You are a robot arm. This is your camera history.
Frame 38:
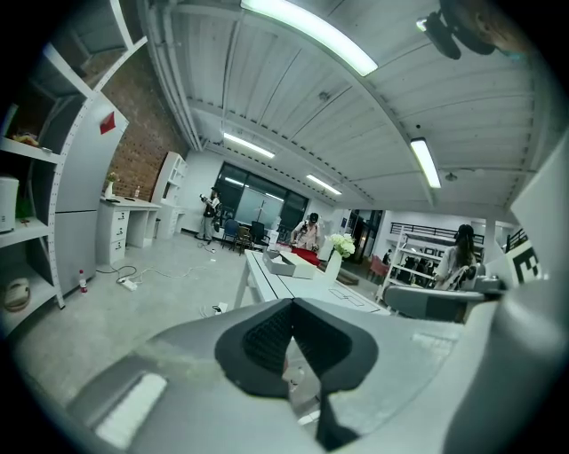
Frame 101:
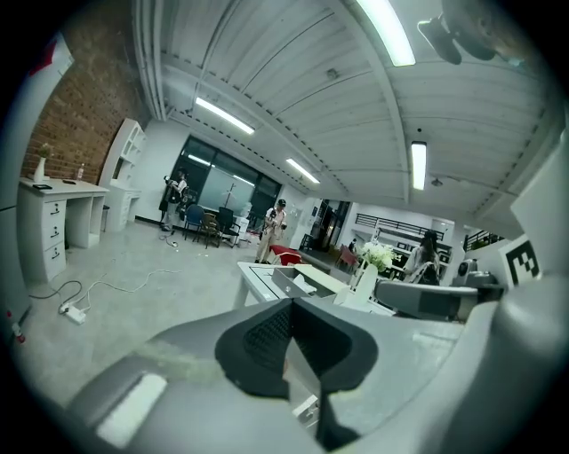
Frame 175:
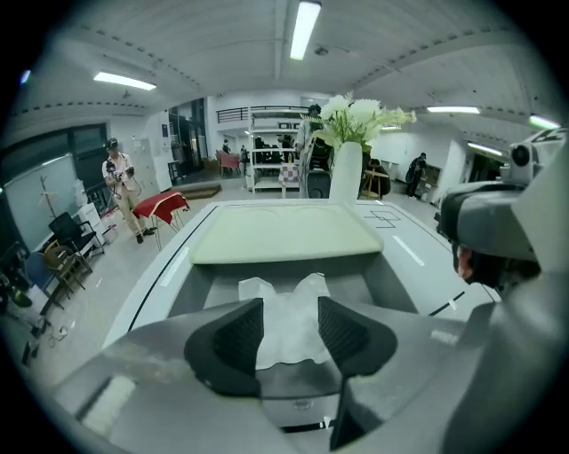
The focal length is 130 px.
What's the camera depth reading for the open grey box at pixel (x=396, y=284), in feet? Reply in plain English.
Approximately 0.4ft.
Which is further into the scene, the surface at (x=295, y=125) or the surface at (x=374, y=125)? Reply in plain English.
The surface at (x=295, y=125) is the farther one.
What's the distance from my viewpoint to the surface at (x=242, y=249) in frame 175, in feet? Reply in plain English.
Estimated at 0.5ft.
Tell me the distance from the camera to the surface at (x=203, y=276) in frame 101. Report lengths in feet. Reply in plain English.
The camera is 5.1ft from the surface at (x=203, y=276) in frame 101.
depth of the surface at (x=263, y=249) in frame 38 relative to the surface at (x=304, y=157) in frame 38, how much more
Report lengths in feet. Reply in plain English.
About 5.0ft.
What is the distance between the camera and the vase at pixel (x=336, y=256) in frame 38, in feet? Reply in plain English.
2.4ft, roughly.
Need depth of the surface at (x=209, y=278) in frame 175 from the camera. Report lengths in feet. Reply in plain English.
Close to 0.6ft.
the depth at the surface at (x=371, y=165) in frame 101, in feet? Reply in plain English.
Around 7.6ft.
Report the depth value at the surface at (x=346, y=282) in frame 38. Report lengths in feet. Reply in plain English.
Around 11.3ft.
